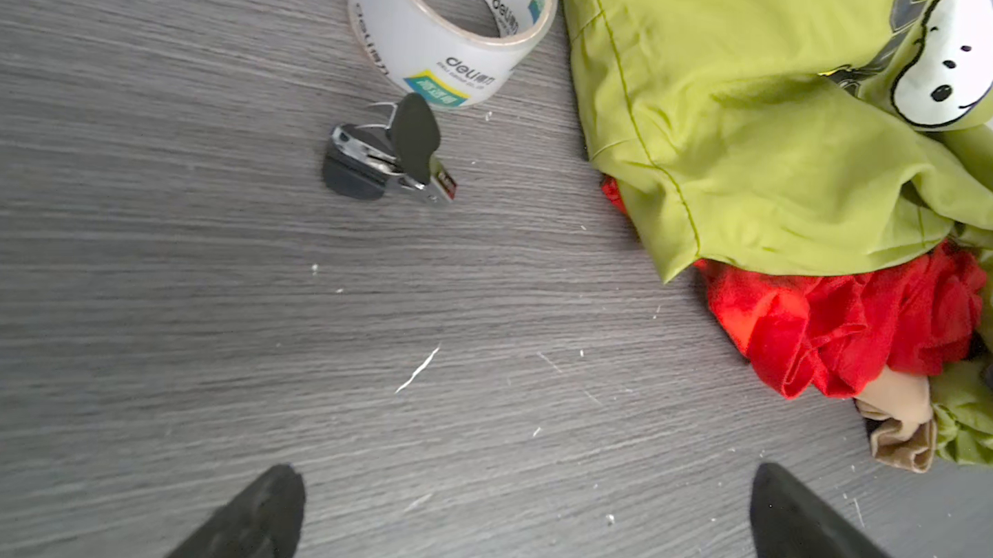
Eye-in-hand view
Question: To get the red cloth seen at (821, 332) out of the picture by the longest sideways route, do I slide it right or left?
a) left
b) right
Answer: a) left

Question: If each half of the frame held a separate inventory, which half's inventory, left or right, would contain the red cloth seen at (821, 332)?
a) right
b) left
Answer: a) right

